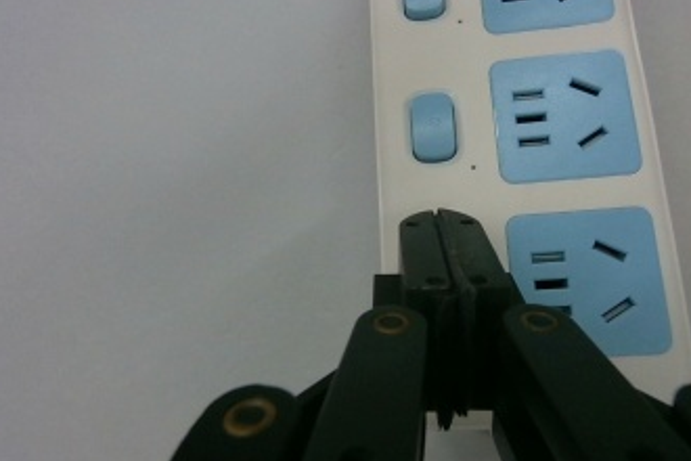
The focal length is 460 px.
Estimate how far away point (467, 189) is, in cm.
11.6
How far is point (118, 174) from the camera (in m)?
0.163
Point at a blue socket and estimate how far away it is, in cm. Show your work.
Location: (564, 116)
Opposite edges: (496, 124), (631, 110)
Size in the image = √((631 - 496)² + (124 - 110)²) = 136 px
Actual size ≈ 3.4 cm
Distance from the camera = focal length × actual size / size in the image = 460 × 3.4 / 136 = 11.5 cm
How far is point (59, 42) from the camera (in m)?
0.180
